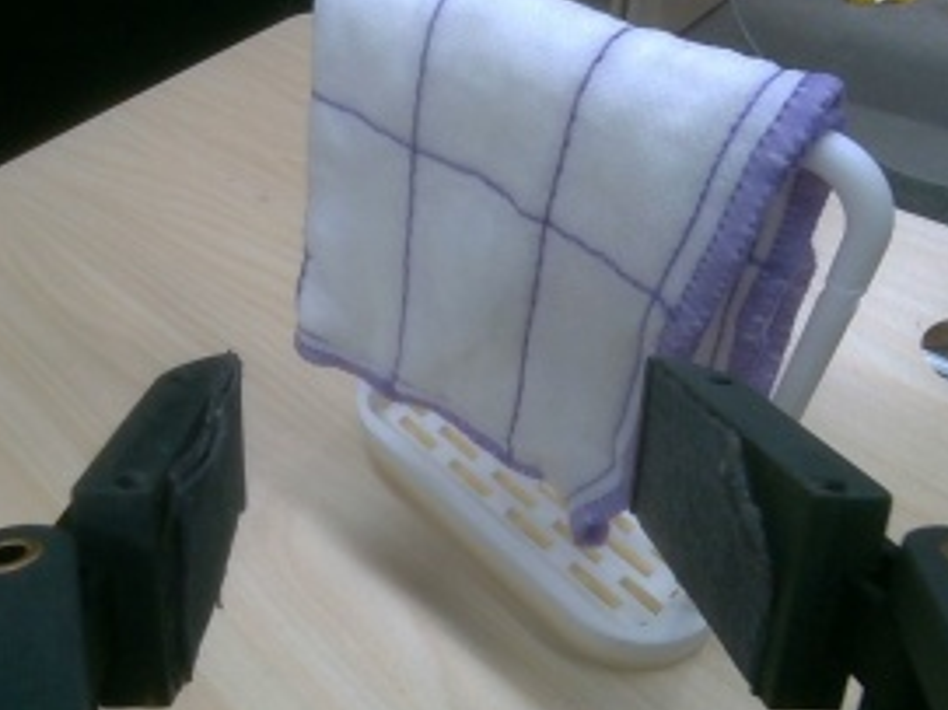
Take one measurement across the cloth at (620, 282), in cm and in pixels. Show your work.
True size ≈ 13.7 cm
Edges: (310, 195), (788, 330)
Size in the image = √((788 − 310)² + (330 − 195)²) = 497 px
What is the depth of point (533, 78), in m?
0.166
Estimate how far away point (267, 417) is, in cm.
35.6
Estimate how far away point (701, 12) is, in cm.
179.4
